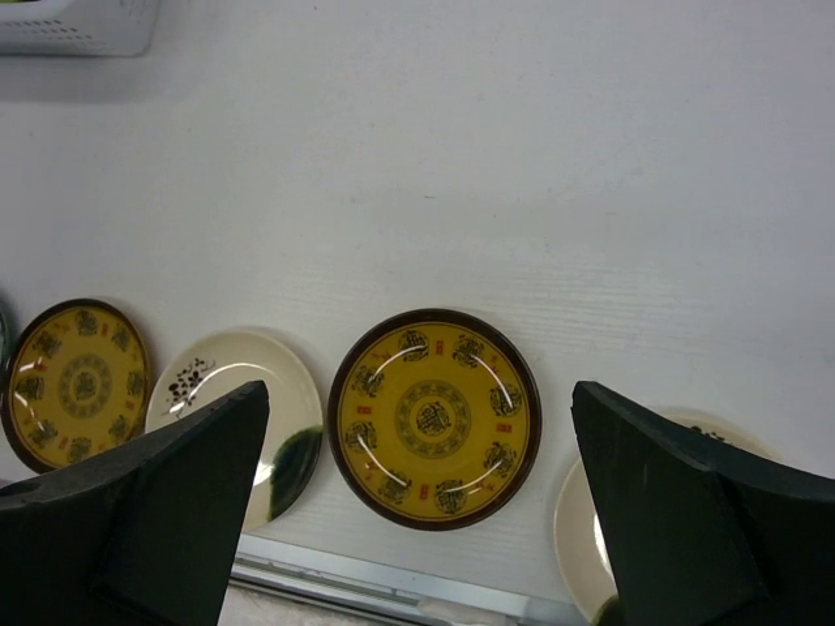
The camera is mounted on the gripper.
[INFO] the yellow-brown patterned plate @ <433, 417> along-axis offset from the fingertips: 10.9 cm.
